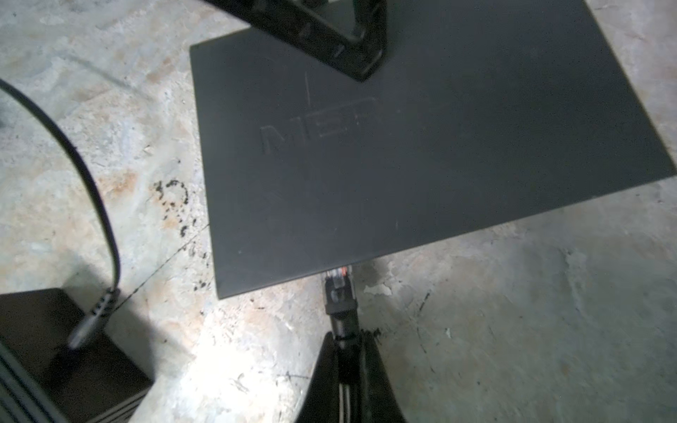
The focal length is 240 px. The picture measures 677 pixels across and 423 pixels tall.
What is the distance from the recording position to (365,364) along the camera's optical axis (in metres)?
0.074

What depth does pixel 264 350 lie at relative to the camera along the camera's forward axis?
101 millimetres

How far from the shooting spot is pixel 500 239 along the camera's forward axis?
102 millimetres

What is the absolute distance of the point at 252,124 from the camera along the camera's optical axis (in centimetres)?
10.0

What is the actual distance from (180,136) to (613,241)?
0.206 metres

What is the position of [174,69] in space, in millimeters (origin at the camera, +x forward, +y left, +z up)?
(133, 97, 72)

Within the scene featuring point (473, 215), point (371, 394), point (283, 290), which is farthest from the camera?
point (283, 290)

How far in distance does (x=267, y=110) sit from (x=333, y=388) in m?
0.097

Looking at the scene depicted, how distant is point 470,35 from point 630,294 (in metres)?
0.118

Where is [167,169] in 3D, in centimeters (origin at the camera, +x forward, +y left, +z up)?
(12.2, 9.3, 1.8)

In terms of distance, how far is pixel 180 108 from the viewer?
0.420 ft

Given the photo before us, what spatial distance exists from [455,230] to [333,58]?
7.2cm

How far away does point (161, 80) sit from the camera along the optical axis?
133mm

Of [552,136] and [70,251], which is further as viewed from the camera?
[70,251]

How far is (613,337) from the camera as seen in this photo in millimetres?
92

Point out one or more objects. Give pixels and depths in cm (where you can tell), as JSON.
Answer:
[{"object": "black plug", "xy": [339, 289]}, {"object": "flat dark-grey box", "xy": [421, 146], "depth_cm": 9.3}]

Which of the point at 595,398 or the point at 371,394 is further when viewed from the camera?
the point at 595,398

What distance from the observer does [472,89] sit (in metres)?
0.096
